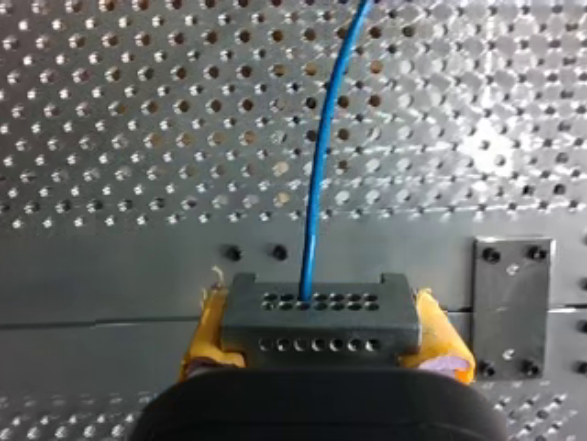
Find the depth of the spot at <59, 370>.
about 38.4 cm
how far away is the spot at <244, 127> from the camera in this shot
about 35.1 cm
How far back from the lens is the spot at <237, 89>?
about 34.6 cm
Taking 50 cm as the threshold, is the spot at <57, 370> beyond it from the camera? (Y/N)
N
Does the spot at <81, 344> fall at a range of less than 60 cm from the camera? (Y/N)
Y
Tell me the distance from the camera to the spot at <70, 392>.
about 38.7 cm
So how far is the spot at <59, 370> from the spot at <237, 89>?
about 22.6 cm
